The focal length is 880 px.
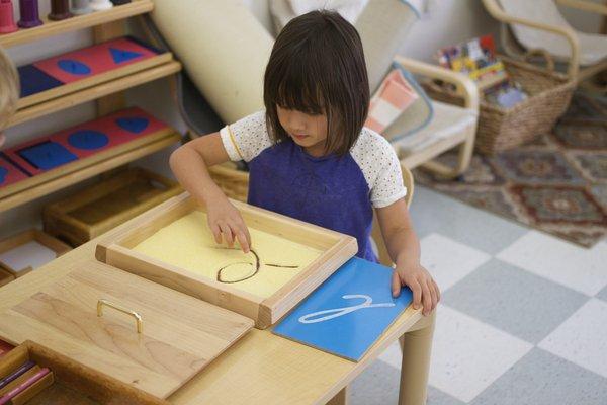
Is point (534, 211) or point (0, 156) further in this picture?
point (534, 211)

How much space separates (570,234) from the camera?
3100 millimetres

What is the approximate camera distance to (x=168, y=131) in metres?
2.64

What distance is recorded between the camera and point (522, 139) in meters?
3.74

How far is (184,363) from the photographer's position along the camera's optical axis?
1.25 metres

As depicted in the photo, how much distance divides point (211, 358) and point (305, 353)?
0.14 meters

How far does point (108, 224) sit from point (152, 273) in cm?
109

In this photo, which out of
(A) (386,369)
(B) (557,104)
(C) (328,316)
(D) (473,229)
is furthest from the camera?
(B) (557,104)

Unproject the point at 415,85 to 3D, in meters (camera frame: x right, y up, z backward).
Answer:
(0.38, 0.39, -2.96)

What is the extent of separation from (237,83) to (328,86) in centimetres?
104

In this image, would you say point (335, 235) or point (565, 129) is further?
point (565, 129)

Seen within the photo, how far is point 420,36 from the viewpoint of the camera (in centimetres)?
388

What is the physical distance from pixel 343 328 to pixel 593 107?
10.5 ft

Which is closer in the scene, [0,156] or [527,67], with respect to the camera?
[0,156]

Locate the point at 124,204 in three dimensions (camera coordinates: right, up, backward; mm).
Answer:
(-551, -5, -2713)

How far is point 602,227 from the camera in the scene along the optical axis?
3.16 metres

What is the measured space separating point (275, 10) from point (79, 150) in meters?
0.91

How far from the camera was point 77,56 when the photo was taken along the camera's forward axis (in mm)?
2494

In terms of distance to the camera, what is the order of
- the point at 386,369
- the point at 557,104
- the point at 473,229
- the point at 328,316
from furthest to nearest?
the point at 557,104
the point at 473,229
the point at 386,369
the point at 328,316

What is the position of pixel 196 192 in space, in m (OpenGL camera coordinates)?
(-0.20, 0.02, -1.67)

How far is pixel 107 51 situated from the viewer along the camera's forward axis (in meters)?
2.53

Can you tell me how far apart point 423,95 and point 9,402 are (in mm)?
2022

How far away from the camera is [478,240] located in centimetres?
305
